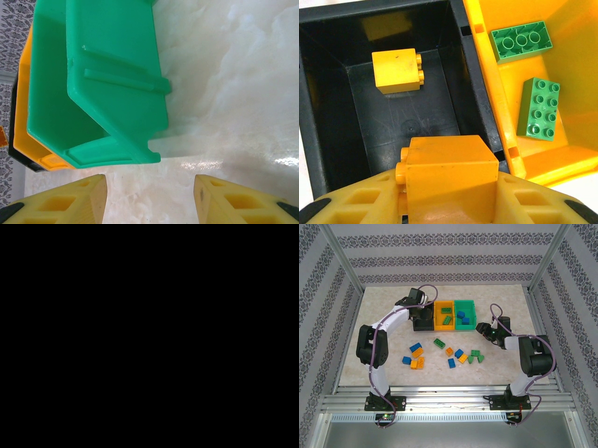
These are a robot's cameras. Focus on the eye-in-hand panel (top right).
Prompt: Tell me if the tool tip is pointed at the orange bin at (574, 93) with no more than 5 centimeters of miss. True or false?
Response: False

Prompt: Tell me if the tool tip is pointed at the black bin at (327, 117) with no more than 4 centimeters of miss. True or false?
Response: False

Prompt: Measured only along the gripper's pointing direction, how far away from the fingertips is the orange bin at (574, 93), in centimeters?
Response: 11.0 centimeters

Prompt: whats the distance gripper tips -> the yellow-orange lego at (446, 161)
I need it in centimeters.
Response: 2.5 centimeters

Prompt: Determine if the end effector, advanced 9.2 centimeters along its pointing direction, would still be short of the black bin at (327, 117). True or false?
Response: False

